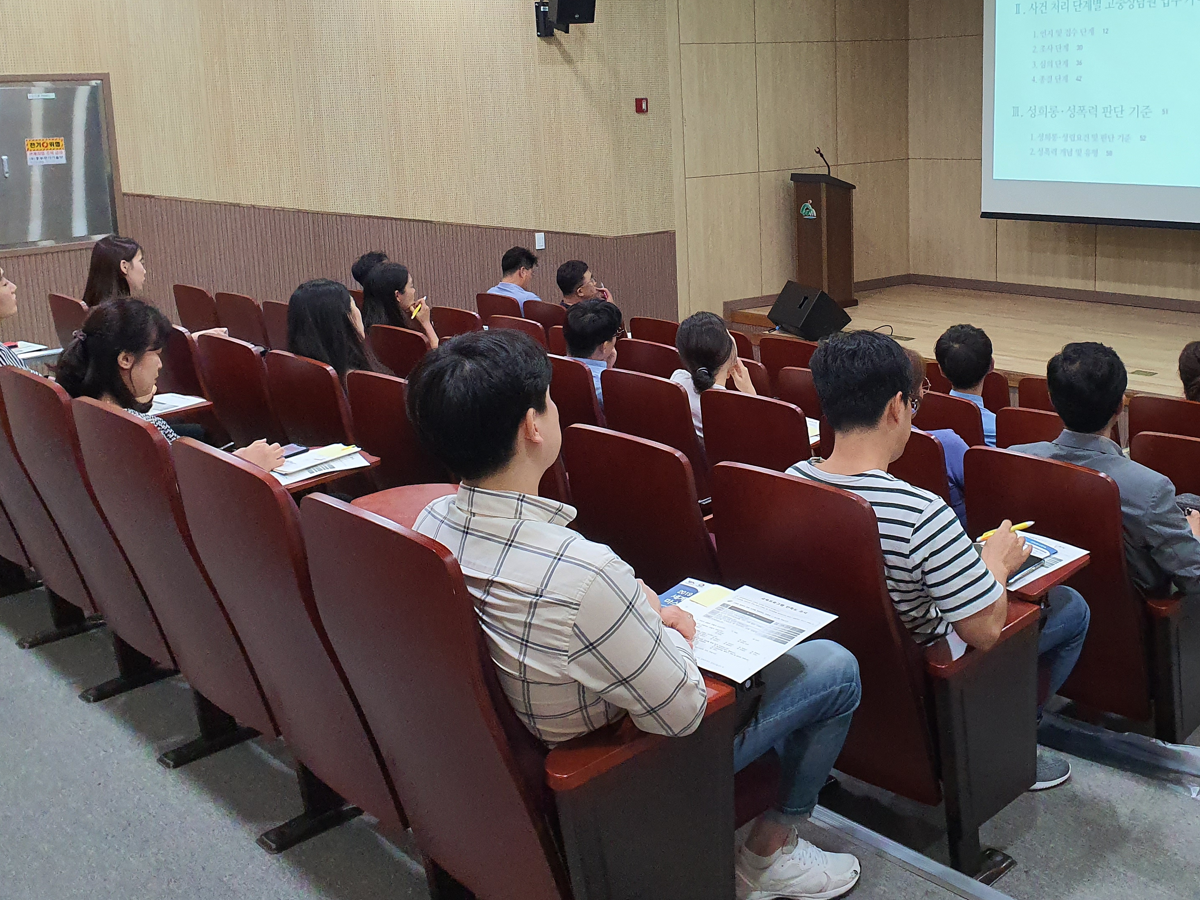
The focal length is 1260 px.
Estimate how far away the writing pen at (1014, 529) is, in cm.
289.0
